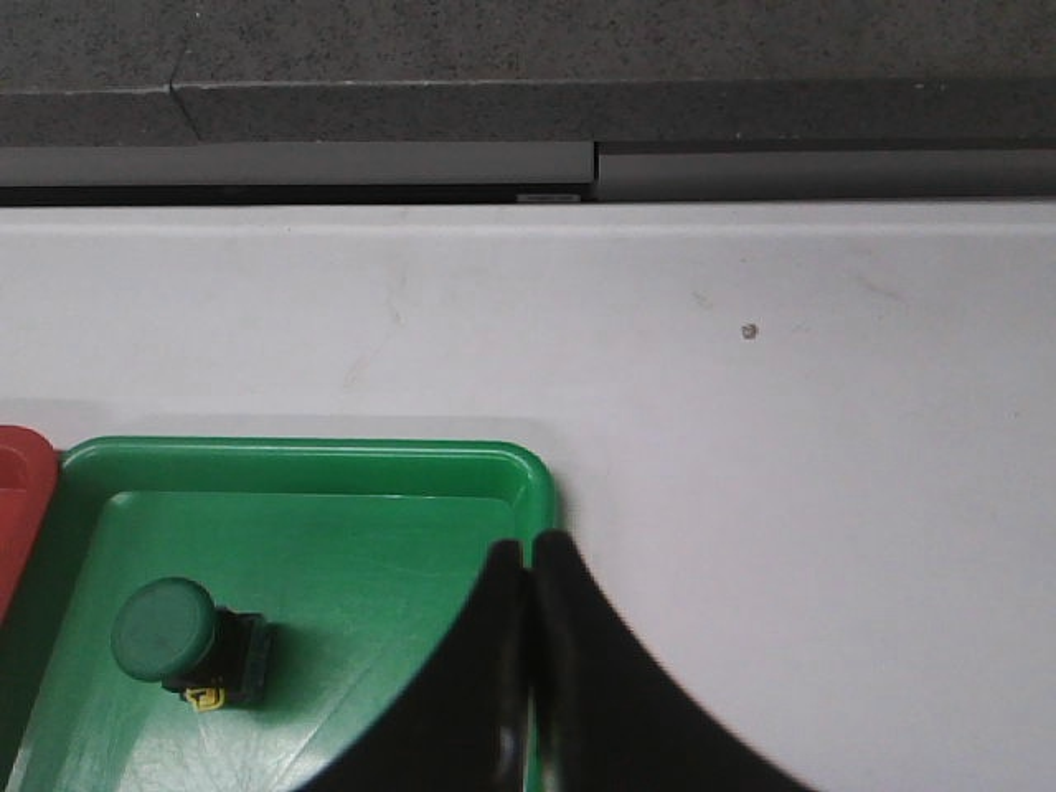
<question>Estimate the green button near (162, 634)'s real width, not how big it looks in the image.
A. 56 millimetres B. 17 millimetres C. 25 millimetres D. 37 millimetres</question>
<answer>D</answer>
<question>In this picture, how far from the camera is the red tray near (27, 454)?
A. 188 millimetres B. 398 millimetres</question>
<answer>B</answer>
